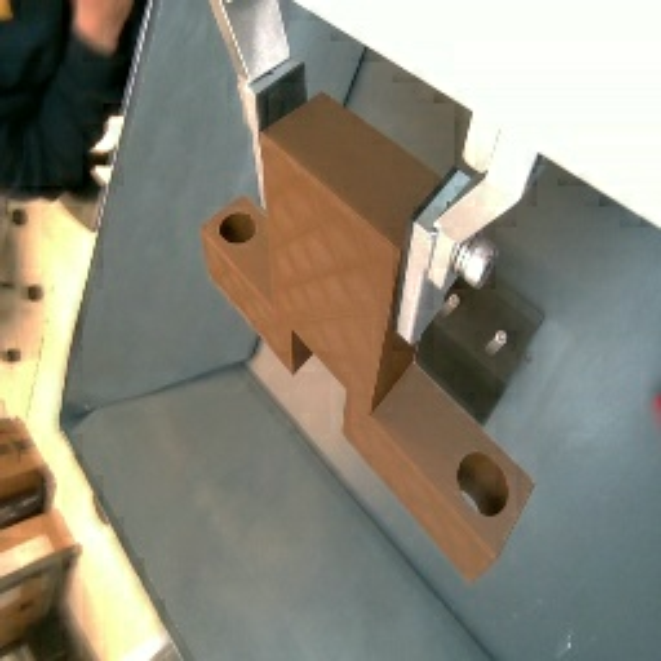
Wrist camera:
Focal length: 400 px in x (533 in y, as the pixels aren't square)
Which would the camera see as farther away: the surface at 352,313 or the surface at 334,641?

the surface at 334,641

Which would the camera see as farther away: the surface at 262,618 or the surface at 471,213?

the surface at 262,618

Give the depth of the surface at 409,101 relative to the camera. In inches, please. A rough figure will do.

about 16 inches

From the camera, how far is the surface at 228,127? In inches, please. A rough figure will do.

about 17 inches

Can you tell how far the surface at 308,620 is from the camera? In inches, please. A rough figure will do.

about 16 inches

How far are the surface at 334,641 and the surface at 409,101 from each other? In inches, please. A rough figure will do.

about 16 inches

